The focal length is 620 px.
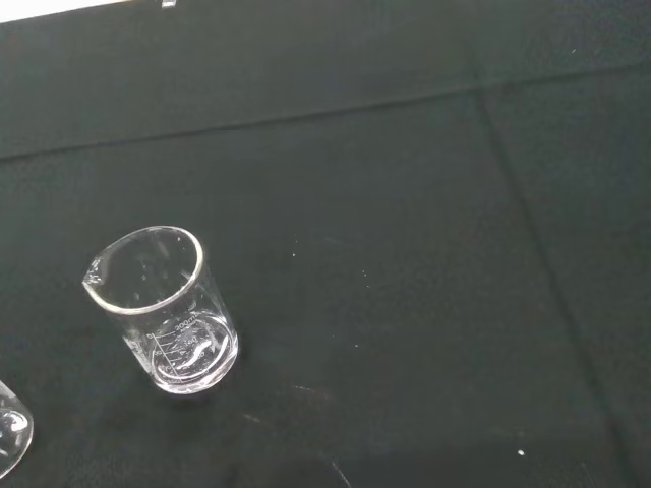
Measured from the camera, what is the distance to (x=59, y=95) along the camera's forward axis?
2.323ft

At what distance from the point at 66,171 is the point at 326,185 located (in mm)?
259

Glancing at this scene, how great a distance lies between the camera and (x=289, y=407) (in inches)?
15.66

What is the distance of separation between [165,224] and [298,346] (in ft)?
0.596

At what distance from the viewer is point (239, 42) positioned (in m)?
0.737

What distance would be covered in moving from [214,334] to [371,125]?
0.930ft

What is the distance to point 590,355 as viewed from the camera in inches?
15.55

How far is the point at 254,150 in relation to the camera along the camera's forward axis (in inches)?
23.19

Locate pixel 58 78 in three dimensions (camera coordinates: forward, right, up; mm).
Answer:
(734, -316, 195)

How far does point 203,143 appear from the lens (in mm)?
608

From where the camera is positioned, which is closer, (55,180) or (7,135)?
(55,180)

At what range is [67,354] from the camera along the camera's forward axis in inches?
17.83

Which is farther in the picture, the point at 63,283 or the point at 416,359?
the point at 63,283

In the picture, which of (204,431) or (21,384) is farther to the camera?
(21,384)

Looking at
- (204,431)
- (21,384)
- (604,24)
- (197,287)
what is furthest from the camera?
(604,24)

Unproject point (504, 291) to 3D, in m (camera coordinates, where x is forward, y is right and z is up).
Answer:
(0.437, 0.123, -0.033)

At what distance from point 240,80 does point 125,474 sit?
0.436 metres

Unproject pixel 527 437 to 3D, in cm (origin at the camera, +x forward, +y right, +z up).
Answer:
(36.4, 11.5, -11.2)

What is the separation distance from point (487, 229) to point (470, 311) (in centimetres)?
8.1

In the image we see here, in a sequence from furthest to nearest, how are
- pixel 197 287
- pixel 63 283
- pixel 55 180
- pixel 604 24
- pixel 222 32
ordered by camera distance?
1. pixel 222 32
2. pixel 604 24
3. pixel 55 180
4. pixel 63 283
5. pixel 197 287

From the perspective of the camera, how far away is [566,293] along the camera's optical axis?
0.430 meters

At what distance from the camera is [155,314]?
350mm

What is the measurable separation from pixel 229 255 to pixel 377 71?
279 millimetres
